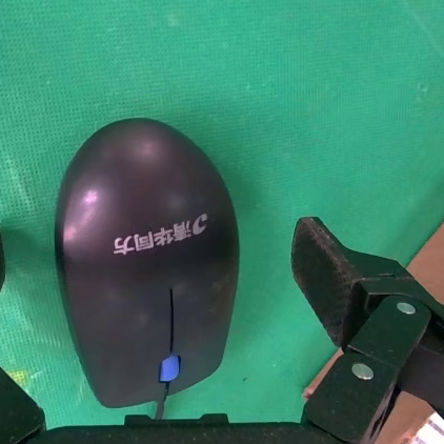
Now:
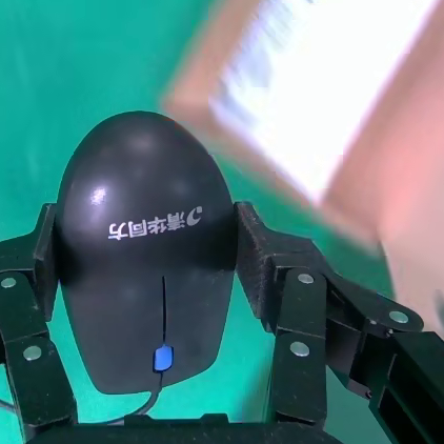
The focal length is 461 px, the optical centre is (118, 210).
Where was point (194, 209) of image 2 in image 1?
moved
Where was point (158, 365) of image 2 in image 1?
moved
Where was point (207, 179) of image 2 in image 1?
moved
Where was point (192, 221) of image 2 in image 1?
moved
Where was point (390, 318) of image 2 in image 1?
on the gripper
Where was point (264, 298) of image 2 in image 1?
on the gripper
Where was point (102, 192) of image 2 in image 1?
moved
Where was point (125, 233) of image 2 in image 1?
moved
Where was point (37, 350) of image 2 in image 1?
on the gripper
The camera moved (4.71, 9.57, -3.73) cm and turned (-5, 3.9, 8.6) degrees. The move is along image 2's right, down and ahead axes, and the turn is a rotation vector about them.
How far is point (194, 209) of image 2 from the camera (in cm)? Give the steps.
In image 1: it moved, so can't triangulate
Depth ≈ 13.5 cm
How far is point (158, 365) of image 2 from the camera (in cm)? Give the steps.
In image 1: it moved, so can't triangulate
Depth ≈ 15.1 cm
